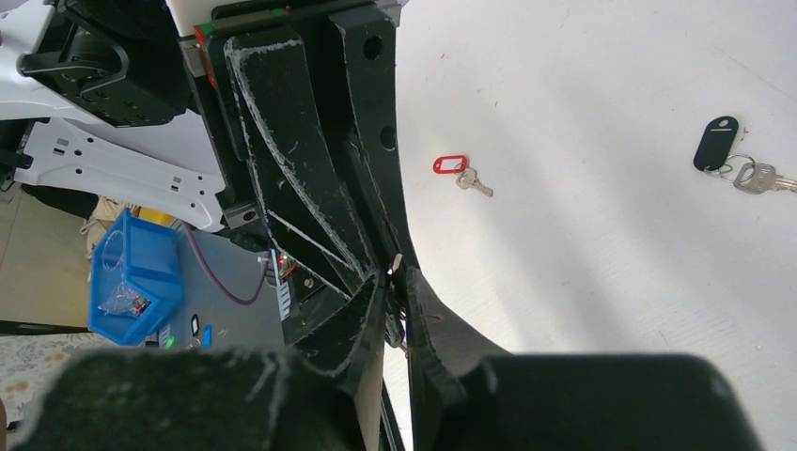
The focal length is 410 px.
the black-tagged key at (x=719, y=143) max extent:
2 inches
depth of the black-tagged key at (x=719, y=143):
13 inches
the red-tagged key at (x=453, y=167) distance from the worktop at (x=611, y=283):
9 inches
